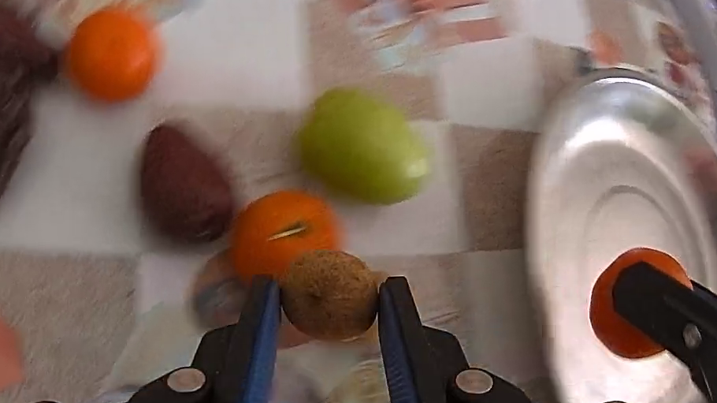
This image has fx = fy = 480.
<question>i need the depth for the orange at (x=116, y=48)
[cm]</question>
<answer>15.1 centimeters</answer>
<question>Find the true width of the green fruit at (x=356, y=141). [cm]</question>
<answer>4.6 centimeters</answer>
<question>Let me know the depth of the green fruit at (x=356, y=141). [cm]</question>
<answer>16.0 centimeters</answer>
